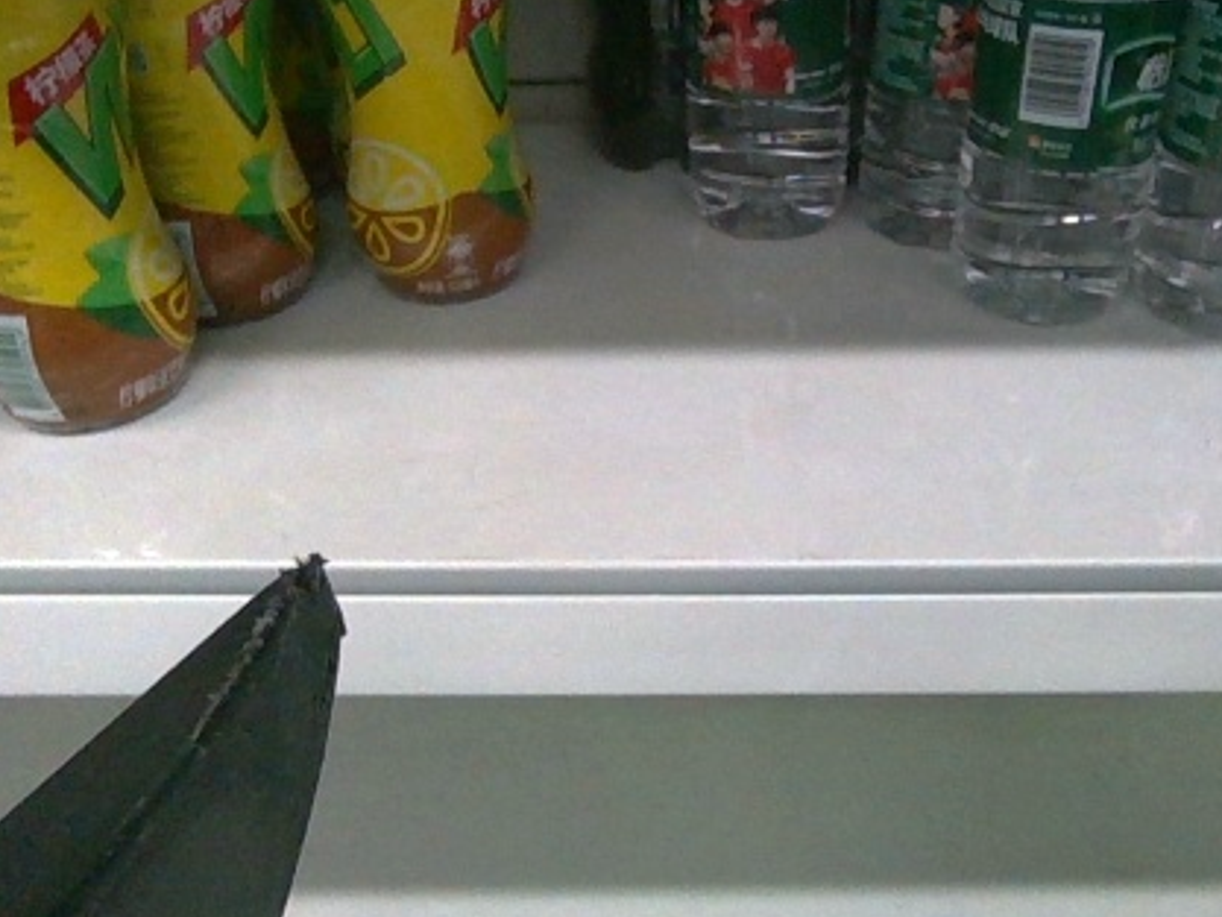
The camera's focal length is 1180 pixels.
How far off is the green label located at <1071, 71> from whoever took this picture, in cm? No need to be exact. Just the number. 37
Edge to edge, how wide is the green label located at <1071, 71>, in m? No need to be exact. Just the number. 0.06
